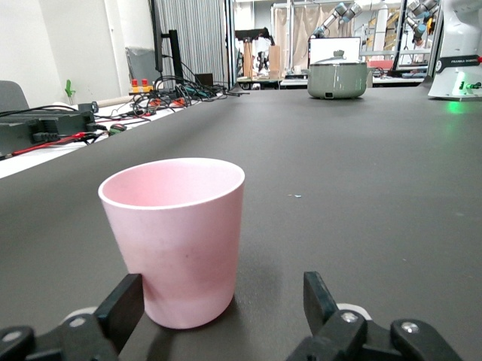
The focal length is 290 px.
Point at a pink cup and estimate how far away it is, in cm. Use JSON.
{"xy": [173, 210], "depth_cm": 12.3}
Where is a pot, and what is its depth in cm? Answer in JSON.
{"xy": [335, 78], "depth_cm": 117.1}
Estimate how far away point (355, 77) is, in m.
1.173
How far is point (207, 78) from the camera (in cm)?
173.8
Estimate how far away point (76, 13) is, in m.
2.478
